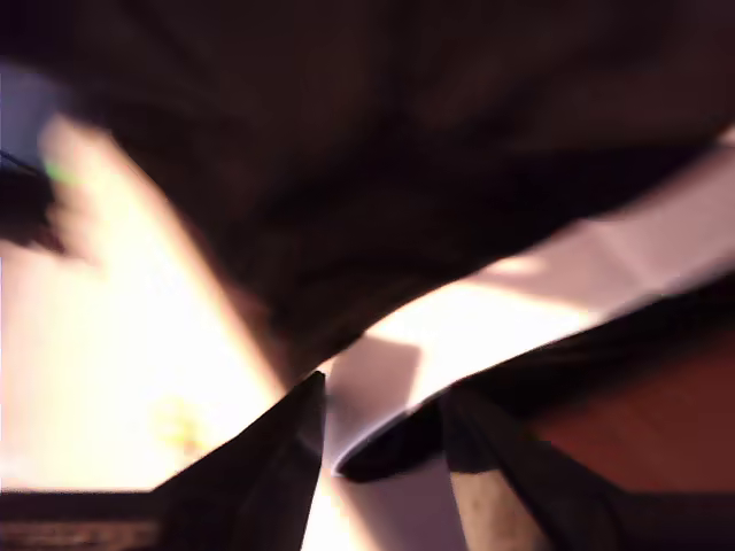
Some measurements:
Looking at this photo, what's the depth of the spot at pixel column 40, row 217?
15.1 in

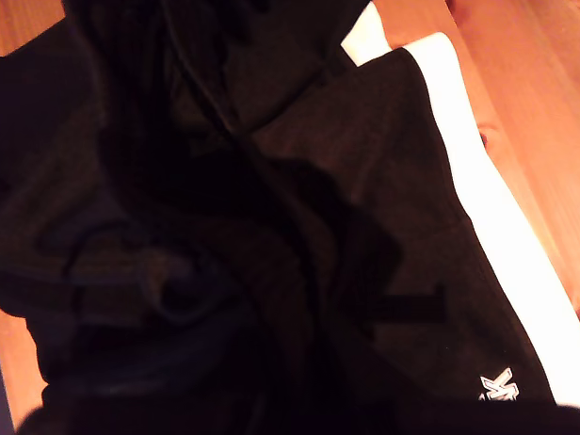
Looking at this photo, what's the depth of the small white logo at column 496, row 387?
9.3 in

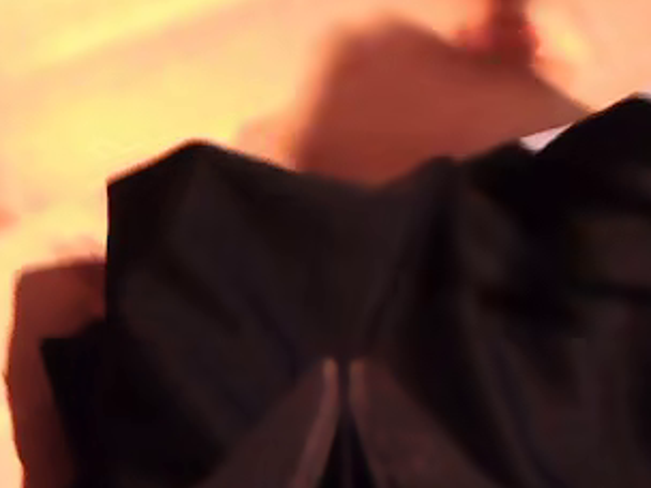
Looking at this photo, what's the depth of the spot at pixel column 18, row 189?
12.0 in

